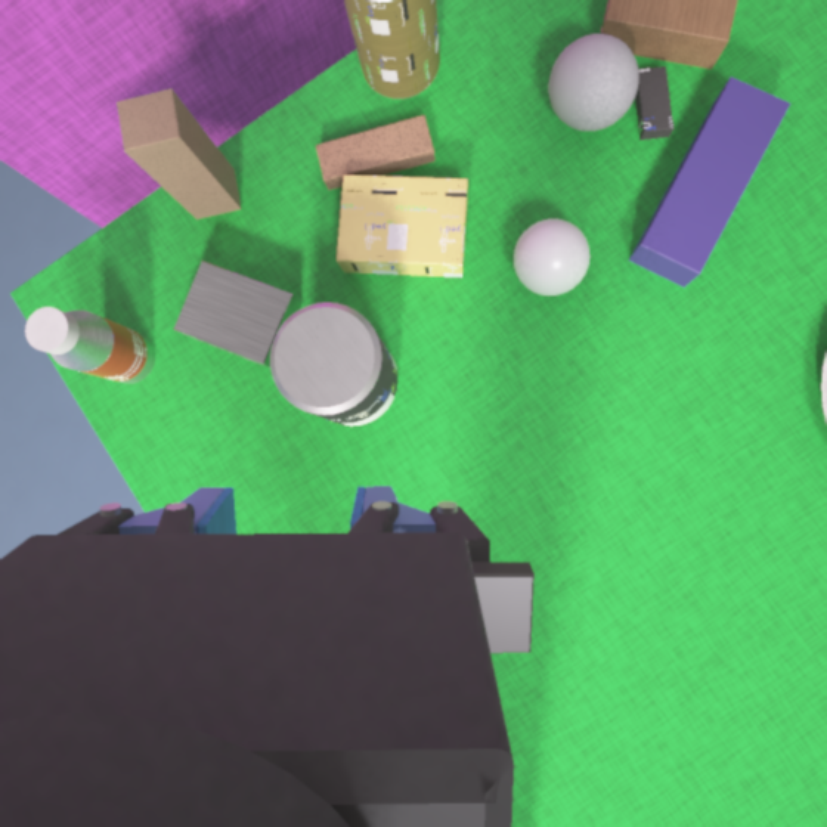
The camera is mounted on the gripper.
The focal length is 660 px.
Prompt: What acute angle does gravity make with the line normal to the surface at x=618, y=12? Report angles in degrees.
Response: approx. 2 degrees

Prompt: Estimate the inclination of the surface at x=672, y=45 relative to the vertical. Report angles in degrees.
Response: approx. 0 degrees

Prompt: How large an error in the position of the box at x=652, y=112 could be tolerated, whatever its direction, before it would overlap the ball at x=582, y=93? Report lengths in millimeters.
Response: approx. 11 mm

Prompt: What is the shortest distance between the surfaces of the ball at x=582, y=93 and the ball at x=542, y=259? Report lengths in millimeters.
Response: approx. 78 mm

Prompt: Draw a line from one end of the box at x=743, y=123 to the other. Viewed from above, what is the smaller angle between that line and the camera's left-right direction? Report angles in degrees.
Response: approx. 61 degrees

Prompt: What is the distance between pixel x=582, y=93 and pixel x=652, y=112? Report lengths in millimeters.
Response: approx. 74 mm

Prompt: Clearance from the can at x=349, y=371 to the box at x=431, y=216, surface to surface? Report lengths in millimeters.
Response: approx. 53 mm

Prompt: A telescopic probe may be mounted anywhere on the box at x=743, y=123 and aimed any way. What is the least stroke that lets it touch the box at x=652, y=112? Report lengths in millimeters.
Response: approx. 18 mm

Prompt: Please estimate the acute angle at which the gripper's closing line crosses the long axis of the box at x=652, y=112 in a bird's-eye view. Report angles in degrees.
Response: approx. 86 degrees

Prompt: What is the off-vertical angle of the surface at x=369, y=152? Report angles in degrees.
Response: approx. 90 degrees

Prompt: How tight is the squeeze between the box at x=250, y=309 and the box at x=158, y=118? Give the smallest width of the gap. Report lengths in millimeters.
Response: approx. 49 mm

